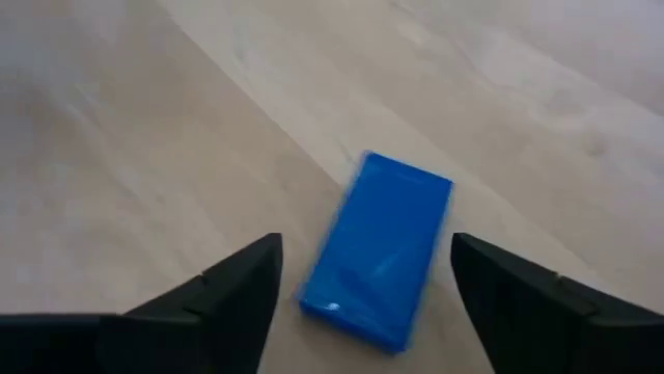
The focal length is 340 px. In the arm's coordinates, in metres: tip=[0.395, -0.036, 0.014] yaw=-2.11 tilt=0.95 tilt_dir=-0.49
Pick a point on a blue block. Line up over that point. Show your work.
Blue block: at (381, 247)
Where the gripper would land: (366, 248)
Error right in the image ≈ 0.006 m
Error up in the image ≈ 0.000 m
Image right, in the arm's axes = (cos(yaw), sin(yaw)) = (cos(-2.11), sin(-2.11)) = (-0.513, -0.858)
Image up, in the arm's axes = (-sin(yaw), cos(yaw)) = (0.858, -0.513)
Move = error right * image right + error up * image up = 0.006 * (-0.513, -0.858) + 0.000 * (0.858, -0.513) = (-0.003, -0.005) m
Goal = tip + move = (0.395, -0.036) + (-0.003, -0.005) = (0.392, -0.041) m
Distance to move = sqrt((-0.003)^2 + (-0.005)^2) = 0.006 m
Lined up to begin with (within 0.02 m)? 0.006 < 0.02, so yes
